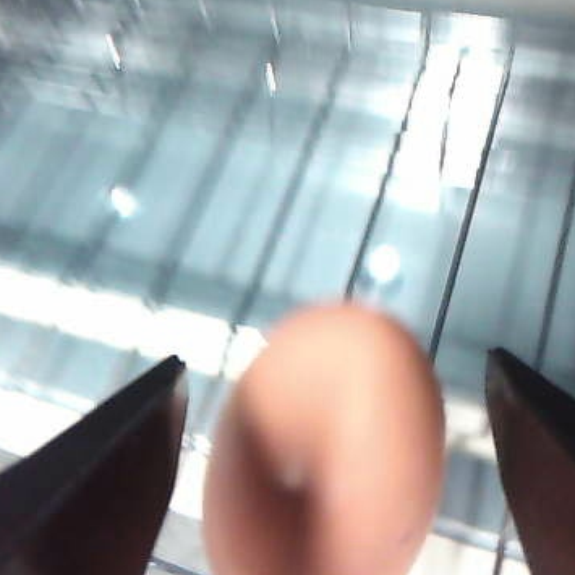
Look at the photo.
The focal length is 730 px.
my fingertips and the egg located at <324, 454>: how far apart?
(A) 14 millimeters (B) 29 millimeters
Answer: A
